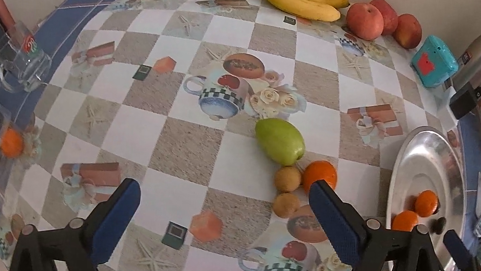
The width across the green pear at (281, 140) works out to 5 cm.
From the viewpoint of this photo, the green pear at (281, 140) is 18 cm away.
